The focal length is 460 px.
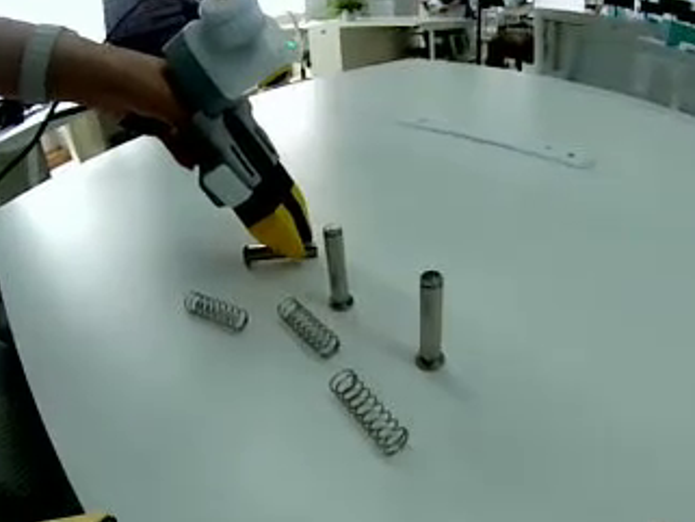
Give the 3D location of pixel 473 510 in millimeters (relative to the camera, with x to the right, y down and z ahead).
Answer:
(55, 109, 175)

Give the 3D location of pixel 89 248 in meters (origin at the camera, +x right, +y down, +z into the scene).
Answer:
(-0.270, -0.020, 0.429)

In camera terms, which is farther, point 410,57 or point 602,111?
point 410,57

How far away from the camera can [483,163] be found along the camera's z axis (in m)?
0.509

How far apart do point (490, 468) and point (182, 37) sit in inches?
12.03

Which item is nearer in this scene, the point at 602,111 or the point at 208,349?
the point at 208,349

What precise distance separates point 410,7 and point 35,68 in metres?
5.338

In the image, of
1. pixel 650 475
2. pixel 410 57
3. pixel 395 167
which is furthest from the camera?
pixel 410 57

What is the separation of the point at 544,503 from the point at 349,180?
38.4cm

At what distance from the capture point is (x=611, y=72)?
38.10 inches

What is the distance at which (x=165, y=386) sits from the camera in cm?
25.6

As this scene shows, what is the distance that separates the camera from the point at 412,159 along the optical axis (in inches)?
20.95

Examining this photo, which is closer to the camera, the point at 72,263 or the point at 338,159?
the point at 72,263

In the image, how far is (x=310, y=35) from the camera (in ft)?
11.806

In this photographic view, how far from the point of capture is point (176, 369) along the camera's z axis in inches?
10.56

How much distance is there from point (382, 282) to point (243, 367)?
0.383 ft

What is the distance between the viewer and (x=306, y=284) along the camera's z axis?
1.095ft

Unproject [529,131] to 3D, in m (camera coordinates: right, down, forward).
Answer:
(0.261, -0.194, 0.615)

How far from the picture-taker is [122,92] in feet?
0.867

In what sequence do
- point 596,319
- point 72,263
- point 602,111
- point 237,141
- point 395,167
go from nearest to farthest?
point 596,319 → point 237,141 → point 72,263 → point 395,167 → point 602,111

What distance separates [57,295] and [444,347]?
1.111 feet

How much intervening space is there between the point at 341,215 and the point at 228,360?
0.194 metres

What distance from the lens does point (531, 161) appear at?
515mm
